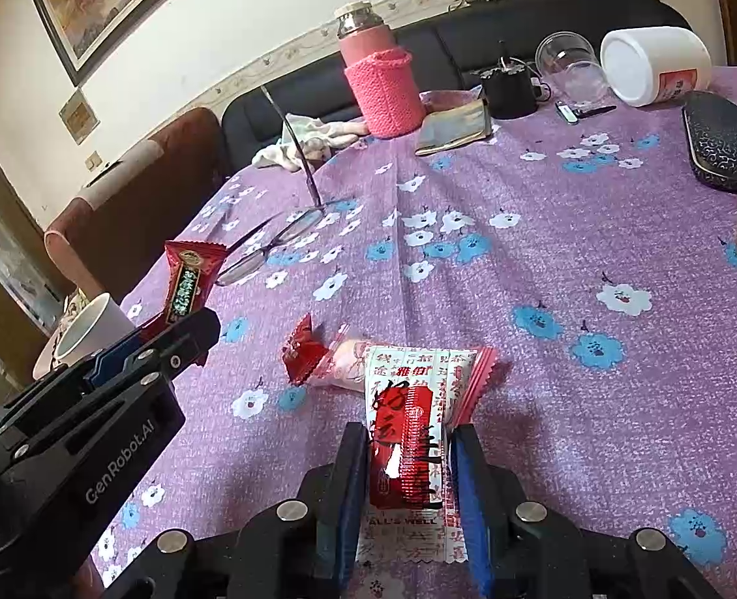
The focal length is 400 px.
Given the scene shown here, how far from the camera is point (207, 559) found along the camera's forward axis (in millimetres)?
66

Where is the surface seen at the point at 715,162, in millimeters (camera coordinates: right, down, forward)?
(220, -96, 175)

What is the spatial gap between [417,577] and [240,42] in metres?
1.925

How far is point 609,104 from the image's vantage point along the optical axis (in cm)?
33.2

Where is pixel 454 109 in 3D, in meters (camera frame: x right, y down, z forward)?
(0.102, -0.240, 0.454)

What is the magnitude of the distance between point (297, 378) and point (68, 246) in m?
1.277

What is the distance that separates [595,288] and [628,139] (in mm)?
197

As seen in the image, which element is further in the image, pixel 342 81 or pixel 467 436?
pixel 342 81

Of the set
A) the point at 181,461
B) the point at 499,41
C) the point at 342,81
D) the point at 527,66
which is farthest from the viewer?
the point at 342,81

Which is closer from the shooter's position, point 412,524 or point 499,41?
point 412,524

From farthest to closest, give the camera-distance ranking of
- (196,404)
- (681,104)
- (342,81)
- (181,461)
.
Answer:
(342,81) → (681,104) → (196,404) → (181,461)

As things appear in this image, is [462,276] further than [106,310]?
No

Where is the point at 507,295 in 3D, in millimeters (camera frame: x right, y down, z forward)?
(72, -2, 200)

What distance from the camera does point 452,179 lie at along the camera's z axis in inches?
12.97

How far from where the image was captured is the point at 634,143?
0.266 m

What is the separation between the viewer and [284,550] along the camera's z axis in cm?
6.6

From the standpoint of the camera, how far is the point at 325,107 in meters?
1.401

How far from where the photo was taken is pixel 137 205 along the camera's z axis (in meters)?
1.279

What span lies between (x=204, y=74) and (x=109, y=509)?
2.017 meters

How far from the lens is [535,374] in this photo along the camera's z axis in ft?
0.529

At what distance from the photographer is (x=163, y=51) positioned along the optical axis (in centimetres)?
149.8

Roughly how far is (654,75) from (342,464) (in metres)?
0.414

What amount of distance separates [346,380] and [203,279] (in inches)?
3.48
